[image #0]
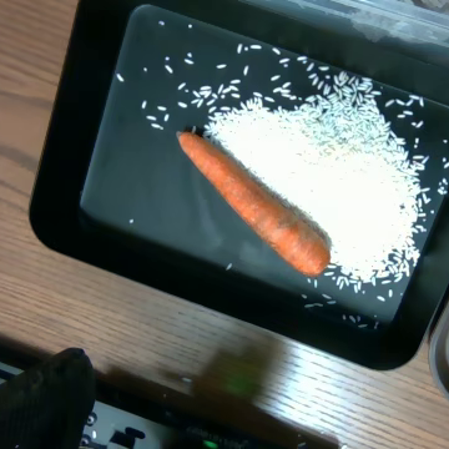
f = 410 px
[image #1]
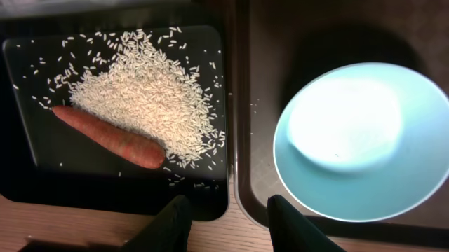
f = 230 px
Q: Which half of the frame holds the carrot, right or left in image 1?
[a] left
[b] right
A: a
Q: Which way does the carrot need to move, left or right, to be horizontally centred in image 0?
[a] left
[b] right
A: a
